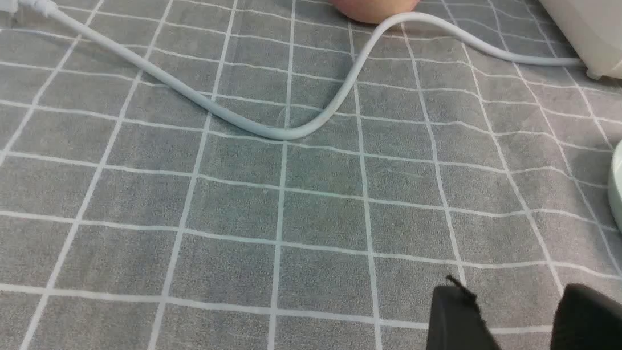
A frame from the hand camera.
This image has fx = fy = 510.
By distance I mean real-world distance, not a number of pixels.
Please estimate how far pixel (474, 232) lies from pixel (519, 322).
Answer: They're about 5.3 cm apart.
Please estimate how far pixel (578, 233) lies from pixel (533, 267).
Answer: They're about 4.1 cm apart.
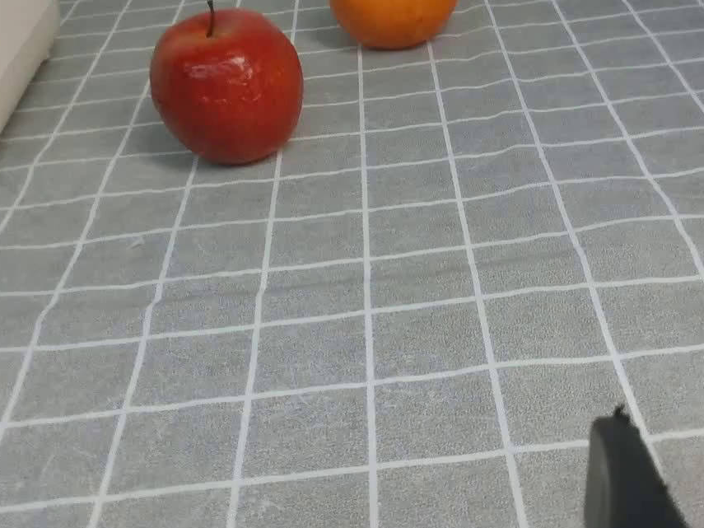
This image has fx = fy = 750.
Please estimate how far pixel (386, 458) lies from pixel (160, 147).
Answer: They're about 27.1 cm apart.
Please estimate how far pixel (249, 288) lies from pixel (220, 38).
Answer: They're about 13.8 cm apart.
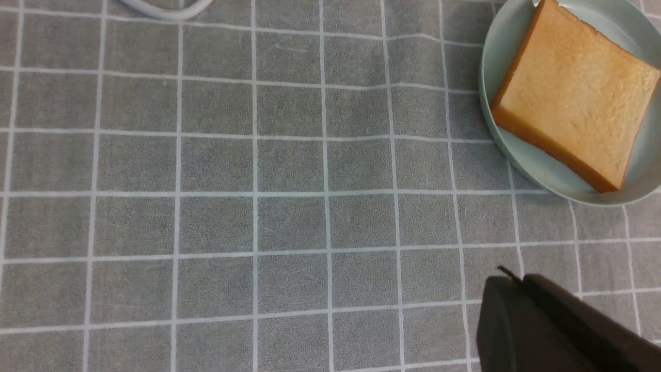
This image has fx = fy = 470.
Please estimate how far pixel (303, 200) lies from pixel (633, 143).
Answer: They're about 25.0 cm apart.
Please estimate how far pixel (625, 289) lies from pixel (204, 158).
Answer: They're about 34.1 cm apart.
